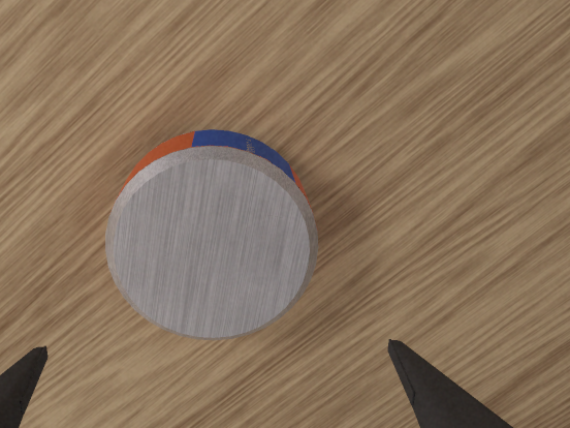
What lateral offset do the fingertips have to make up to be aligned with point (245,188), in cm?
right: 1.0

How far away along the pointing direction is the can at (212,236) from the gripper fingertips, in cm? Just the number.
6.7

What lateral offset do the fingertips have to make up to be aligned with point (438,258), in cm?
right: 10.2

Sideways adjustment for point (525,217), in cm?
right: 14.0

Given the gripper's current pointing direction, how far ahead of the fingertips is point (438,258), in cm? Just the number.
9.8

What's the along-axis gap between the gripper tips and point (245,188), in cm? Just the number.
6.7

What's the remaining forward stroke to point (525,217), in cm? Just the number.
9.9

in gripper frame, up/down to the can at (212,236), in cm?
up: 0.1

